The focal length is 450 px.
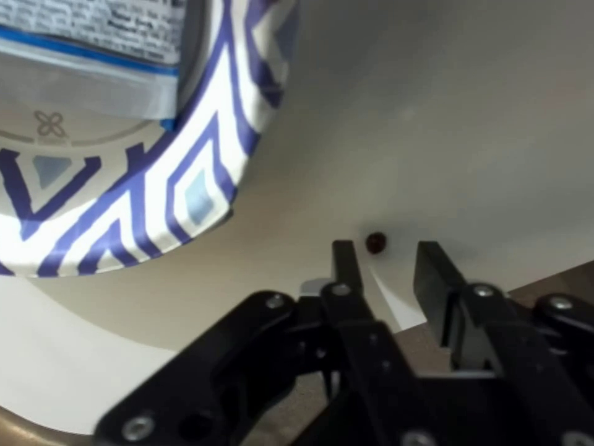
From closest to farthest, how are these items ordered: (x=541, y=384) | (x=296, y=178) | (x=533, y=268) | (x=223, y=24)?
(x=541, y=384), (x=223, y=24), (x=296, y=178), (x=533, y=268)

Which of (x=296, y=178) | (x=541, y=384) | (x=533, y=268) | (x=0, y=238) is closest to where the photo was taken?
(x=541, y=384)

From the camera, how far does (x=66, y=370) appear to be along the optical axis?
8.92 inches

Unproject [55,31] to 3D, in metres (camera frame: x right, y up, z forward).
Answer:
(-0.055, 0.044, 0.105)

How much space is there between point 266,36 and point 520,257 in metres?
0.14

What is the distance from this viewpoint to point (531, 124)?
0.15 meters

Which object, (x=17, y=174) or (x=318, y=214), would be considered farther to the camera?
(x=318, y=214)

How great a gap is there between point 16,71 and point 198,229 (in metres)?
0.06

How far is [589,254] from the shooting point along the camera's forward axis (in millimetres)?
185

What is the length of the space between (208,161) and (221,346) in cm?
4.8

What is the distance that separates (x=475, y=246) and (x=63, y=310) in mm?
177

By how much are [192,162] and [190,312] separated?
9.6 cm

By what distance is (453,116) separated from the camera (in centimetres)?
14.9

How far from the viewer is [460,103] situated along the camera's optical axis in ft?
0.48

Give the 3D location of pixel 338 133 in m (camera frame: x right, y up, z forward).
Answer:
(0.014, 0.030, 0.152)

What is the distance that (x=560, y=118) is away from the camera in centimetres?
14.9

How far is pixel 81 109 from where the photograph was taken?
0.469 feet

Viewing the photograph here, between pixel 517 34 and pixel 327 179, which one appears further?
pixel 327 179

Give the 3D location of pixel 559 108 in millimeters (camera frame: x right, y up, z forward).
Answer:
(86, 37, 147)

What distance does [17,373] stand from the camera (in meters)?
0.23

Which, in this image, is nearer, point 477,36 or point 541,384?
point 541,384

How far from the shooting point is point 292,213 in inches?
6.73

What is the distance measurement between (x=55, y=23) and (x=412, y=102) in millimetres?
101
